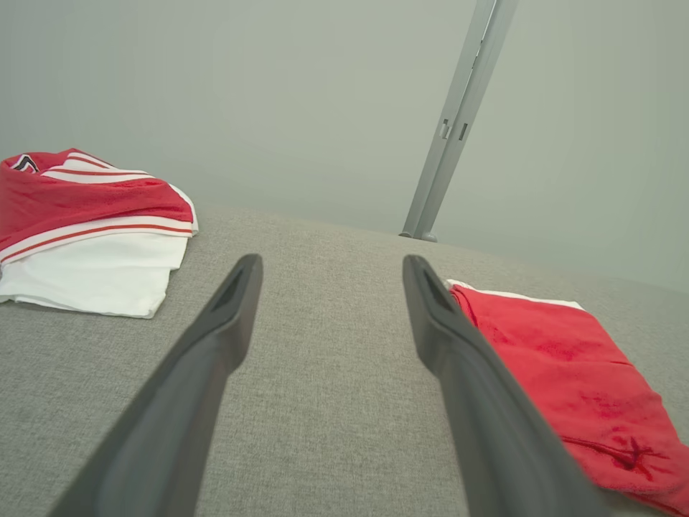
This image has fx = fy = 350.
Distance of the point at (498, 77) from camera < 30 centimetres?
No.
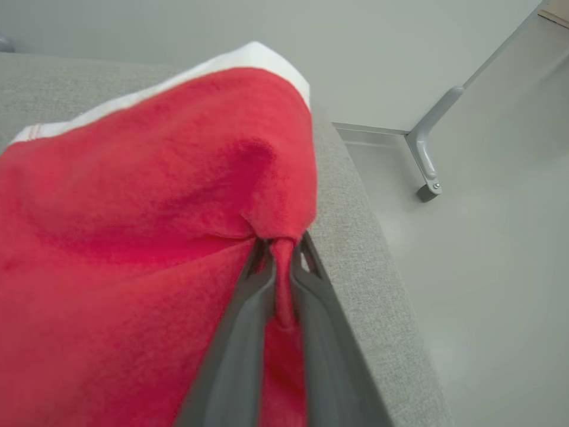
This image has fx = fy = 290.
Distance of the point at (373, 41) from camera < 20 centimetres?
No.
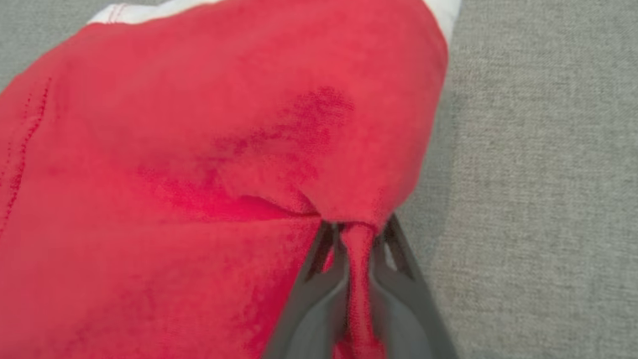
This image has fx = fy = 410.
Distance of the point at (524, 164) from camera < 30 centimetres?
Yes.
